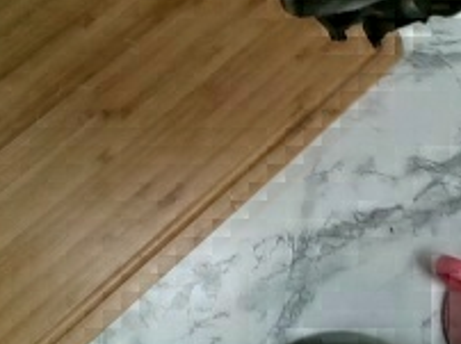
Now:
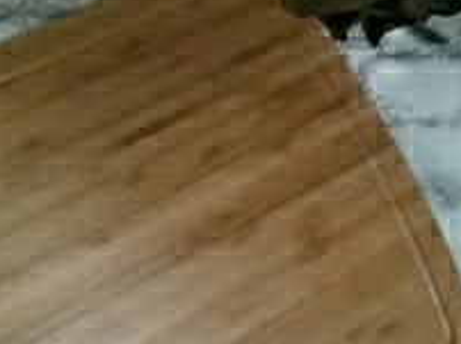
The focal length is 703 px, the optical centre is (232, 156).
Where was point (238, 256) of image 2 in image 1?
[198, 13]
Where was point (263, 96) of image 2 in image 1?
out of view
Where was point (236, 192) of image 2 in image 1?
out of view
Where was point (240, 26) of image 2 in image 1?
out of view
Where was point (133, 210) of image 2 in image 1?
out of view
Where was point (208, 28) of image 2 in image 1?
out of view
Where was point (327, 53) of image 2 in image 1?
out of view
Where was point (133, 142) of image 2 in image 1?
out of view
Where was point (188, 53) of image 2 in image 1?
out of view
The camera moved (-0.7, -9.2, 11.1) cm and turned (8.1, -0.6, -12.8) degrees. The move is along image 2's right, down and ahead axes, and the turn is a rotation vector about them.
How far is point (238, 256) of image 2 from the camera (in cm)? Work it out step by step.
In image 1: (198, 13)
Lens distortion: small
Corrected for the turn = (198, 13) rotated by (-8.1, 0.6, 12.8) degrees = (227, 110)
Parallax in y = 110 - 256 = -146 px
Pixels from centre = 110 - 156 = -46 px
Depth = (focal length × move down - pixels from centre × move ahead) / parallax = (703 × (-9.2) - (-46) × 11.1) / (-146) = (-6467.6 - (-510.6)) / (-146) = -5957 / (-146) = 40.8 cm
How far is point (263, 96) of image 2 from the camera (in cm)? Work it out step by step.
In image 1: out of view, so can't triangulate
Estimated depth ≈ 43.3 cm
